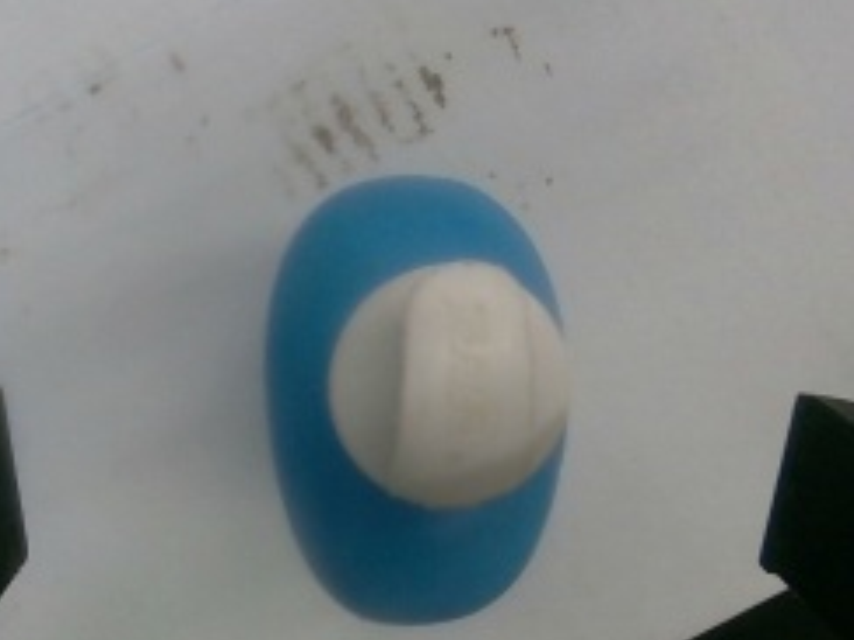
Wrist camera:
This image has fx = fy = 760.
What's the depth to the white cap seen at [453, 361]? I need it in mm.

92

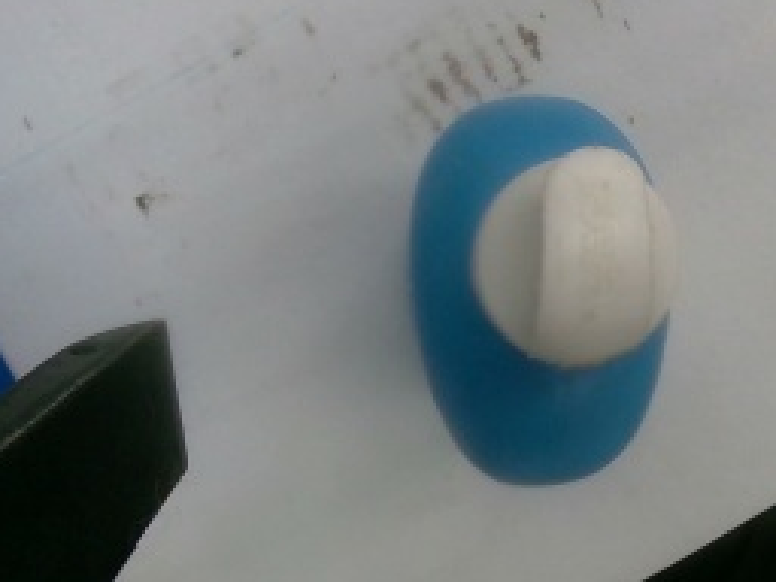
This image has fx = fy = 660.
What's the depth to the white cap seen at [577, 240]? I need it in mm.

94

